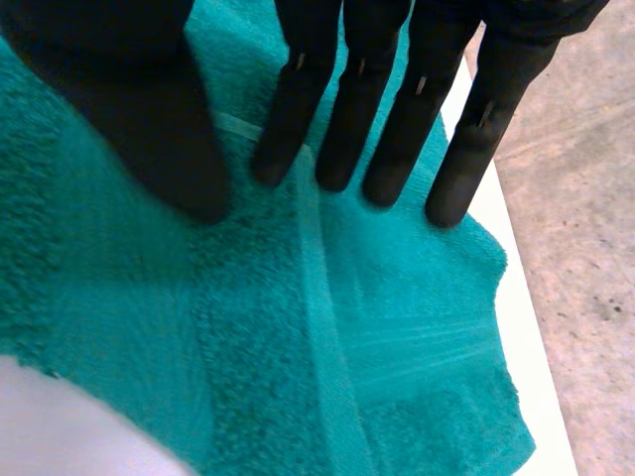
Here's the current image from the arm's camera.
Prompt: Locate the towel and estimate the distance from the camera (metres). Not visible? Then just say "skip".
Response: (298, 348), 0.142 metres

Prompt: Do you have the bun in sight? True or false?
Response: false

